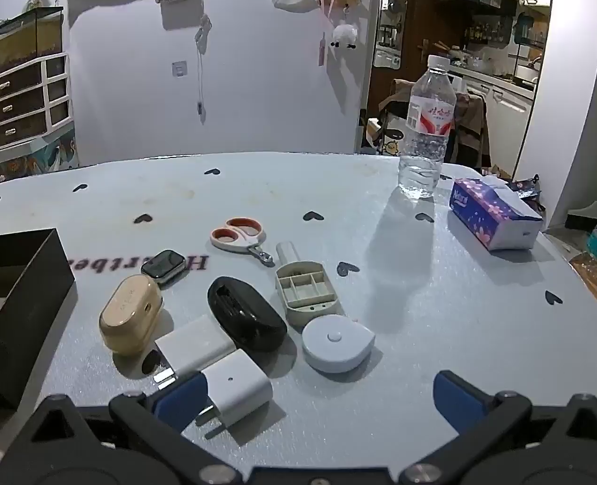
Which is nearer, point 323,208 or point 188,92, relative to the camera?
point 323,208

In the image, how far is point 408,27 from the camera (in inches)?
108.16

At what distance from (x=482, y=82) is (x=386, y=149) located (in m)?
1.418

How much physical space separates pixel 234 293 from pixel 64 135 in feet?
4.215

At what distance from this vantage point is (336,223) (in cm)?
45.3

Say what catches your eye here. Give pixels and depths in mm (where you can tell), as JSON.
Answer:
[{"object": "empty black box", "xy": [0, 290]}, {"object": "water bottle", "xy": [425, 133]}, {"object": "tissue box", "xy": [494, 213], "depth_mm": 395}]

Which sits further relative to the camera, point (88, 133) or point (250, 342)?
point (88, 133)

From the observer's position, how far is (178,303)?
321 mm

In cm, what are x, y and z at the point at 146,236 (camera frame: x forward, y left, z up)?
(41.9, 19.4, 1.2)

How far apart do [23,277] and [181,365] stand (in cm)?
17.1

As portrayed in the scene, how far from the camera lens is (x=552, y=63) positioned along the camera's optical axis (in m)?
1.308

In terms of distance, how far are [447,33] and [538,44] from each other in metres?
1.530

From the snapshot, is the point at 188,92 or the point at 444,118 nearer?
the point at 444,118

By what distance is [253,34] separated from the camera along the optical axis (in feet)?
3.524

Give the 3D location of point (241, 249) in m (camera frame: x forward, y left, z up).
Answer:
(0.389, 0.063, -0.007)

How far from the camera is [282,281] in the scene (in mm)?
322

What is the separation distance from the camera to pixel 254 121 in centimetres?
124.8

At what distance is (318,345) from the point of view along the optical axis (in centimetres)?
26.3
